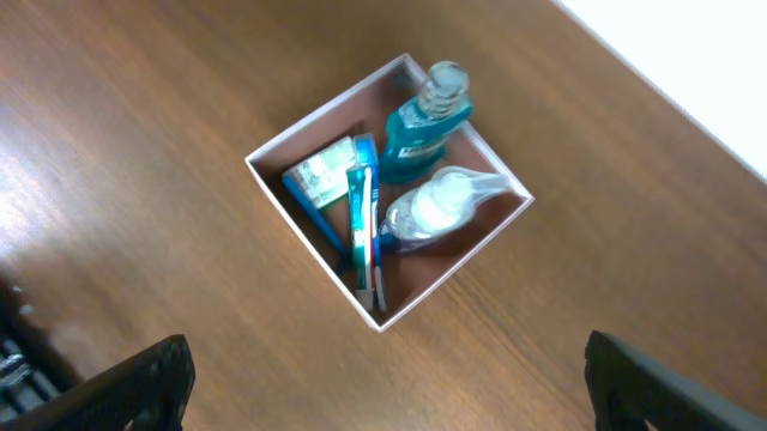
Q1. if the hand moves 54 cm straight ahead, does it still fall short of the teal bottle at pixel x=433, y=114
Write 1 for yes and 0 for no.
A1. 0

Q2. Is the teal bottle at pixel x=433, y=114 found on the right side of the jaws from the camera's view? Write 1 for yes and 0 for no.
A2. 1

